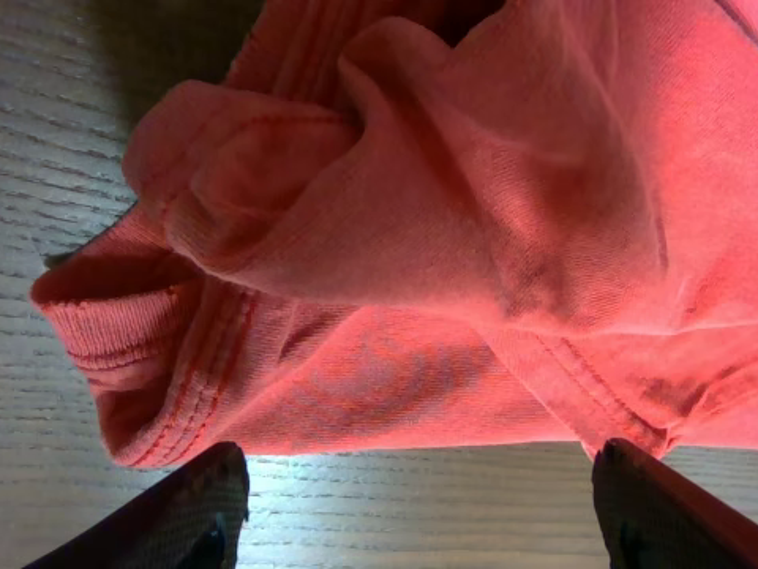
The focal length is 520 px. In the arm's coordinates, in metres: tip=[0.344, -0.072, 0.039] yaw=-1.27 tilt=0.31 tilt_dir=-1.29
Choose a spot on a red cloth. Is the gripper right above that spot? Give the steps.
Red cloth: pixel (529, 234)
Spot straight below the gripper: (367, 347)
Offset right in the picture ≈ 0.033 m
Offset up in the picture ≈ 0.034 m
Picture right, in the arm's axes = (cos(yaw), sin(yaw)) = (cos(-1.27), sin(-1.27)) = (0.296, -0.955)
Picture up, in the arm's axes = (-sin(yaw), cos(yaw)) = (0.955, 0.296)
Move = offset right · picture right + offset up · picture up = 0.033 · (0.296, -0.955) + 0.034 · (0.955, 0.296) = (0.042, -0.021) m
New position = tip + move = (0.344, -0.072) + (0.042, -0.021) = (0.386, -0.093) m
Distance to move = √(0.042² + (-0.021)²) = 0.047 m
Lined up (within 0.02 m)? 0.047 ≥ 0.02, so no
